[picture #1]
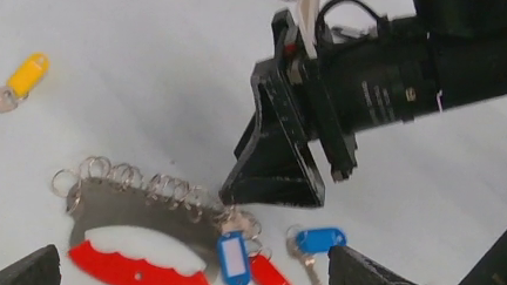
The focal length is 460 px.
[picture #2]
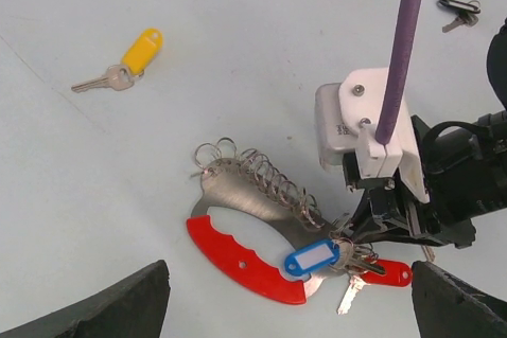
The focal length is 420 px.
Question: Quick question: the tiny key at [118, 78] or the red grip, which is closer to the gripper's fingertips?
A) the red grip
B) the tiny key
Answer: A)

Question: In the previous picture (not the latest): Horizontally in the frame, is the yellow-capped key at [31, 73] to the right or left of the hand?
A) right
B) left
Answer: B)

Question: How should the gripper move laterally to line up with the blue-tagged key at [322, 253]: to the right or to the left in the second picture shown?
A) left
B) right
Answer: B)

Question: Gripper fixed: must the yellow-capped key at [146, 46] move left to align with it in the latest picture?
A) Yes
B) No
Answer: B)

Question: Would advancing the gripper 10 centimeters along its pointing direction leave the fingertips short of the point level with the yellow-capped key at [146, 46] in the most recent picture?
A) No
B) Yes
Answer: B)

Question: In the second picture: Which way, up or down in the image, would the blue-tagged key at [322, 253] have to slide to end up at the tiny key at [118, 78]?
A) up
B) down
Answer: A)

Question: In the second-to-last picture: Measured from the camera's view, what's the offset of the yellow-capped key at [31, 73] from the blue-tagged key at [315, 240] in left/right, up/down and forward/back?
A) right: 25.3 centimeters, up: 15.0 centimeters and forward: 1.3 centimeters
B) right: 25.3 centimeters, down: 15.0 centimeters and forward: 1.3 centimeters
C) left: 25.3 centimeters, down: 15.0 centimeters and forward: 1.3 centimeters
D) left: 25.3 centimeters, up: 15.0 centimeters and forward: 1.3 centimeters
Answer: D)

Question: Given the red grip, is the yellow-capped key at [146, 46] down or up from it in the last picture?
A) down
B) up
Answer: B)

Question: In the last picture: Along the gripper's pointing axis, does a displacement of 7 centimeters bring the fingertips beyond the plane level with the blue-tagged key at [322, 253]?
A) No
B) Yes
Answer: A)

